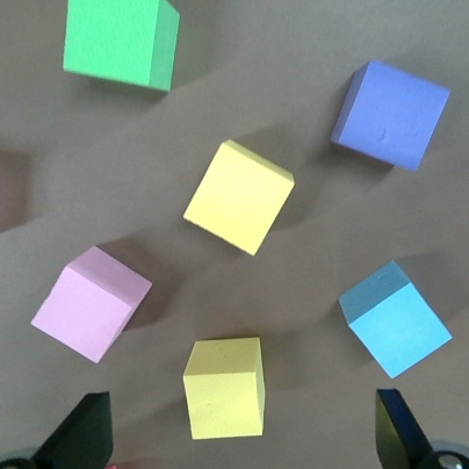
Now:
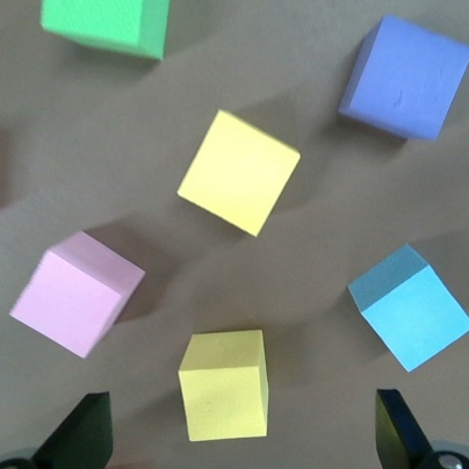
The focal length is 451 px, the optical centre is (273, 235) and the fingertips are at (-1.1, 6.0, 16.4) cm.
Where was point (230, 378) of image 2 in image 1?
[229, 382]
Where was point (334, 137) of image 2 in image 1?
[327, 163]
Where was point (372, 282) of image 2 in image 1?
[359, 296]
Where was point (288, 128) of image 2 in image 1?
[284, 154]
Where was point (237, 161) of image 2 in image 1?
[237, 188]
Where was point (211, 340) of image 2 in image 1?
[213, 347]
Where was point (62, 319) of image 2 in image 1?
[78, 328]
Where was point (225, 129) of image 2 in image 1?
[227, 158]
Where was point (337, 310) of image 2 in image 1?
[328, 321]
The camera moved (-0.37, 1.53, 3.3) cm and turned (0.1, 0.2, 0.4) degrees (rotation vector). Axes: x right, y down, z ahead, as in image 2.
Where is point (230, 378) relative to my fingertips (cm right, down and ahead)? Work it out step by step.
Match in image 1: (229, 382)
Lens distortion: small
Corrected for the turn = (229, 382) rotated by (-0.1, -0.2, -0.4) degrees = (228, 383)
Disparity in y = 383 − 378 = 5 px, too small to triangulate
Depth ≈ 32.9 cm
Right of the camera = (x − centre x) × depth / focal length = (230 − 273) × 32.9 / 451 = -3.1 cm
Down from the camera = (y − centre y) × depth / focal length = (378 − 235) × 32.9 / 451 = 10.4 cm
From the fingertips = (right, down, depth) − fingertips = (-3.1, 10.4, 32.9) − (-1.1, 6.0, 16.4) = (-2.0, 4.4, 16.5) cm
Between the fingers? no
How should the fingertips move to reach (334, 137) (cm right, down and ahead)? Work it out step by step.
Match in image 1: (327, 163)
Lens distortion: small
Corrected for the turn = (327, 163) rotated by (-0.1, -0.2, -0.4) degrees = (325, 163)
Disparity in y = 163 − 137 = 26 px
Pixels from centre = 163 − 235 = -72 px
Depth = (focal length × move down − pixels from centre × move ahead) / disparity = (451 × 1.53 − (-72) × 3.3) / 26 = (690.03 − (-237.6)) / 26 = 927.63 / 26 = 35.7 cm
Right of the camera = (x − centre x) × depth / focal length = (334 − 273) × 35.7 / 451 = 4.8 cm
Down from the camera = (y − centre y) × depth / focal length = (137 − 235) × 35.7 / 451 = -7.8 cm
From the fingertips = (right, down, depth) − fingertips = (4.8, -7.8, 35.7) − (-1.1, 6.0, 16.4) = (5.9, -13.8, 19.3) cm
Between the fingers? no
